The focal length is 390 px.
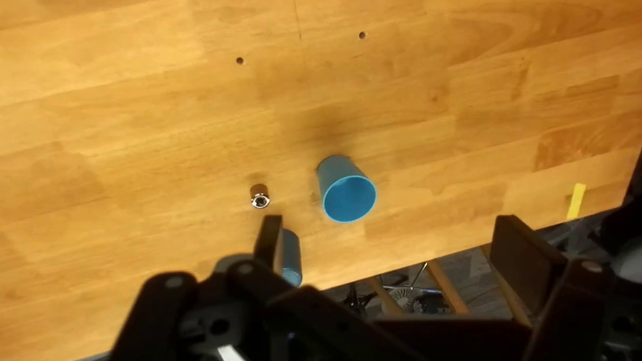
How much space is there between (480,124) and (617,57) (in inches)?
9.04

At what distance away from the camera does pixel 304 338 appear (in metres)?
0.083

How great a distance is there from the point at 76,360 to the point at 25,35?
0.557 metres

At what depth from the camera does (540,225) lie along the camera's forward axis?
767mm

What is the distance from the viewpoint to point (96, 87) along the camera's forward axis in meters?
0.469

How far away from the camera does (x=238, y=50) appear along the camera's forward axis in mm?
482

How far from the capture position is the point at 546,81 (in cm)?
60.0

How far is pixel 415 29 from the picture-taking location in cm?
51.5

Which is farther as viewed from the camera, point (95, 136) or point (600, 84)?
point (600, 84)

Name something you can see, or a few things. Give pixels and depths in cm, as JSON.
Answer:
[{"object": "table", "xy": [111, 152], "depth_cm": 51.1}, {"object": "blue cup", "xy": [349, 198], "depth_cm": 58.4}, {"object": "overturned cup", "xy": [292, 257], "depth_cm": 61.3}]

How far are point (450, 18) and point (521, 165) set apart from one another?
302 millimetres

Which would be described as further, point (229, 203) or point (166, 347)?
point (229, 203)

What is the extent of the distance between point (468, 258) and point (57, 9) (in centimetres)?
203.0

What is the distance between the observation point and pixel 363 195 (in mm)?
574

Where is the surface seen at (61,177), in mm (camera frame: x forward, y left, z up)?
(516, 341, 3)

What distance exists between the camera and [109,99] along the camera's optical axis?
0.479m

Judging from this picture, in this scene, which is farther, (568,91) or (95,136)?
(568,91)

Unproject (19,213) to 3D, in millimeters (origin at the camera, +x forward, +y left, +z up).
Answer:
(529, 407, -45)
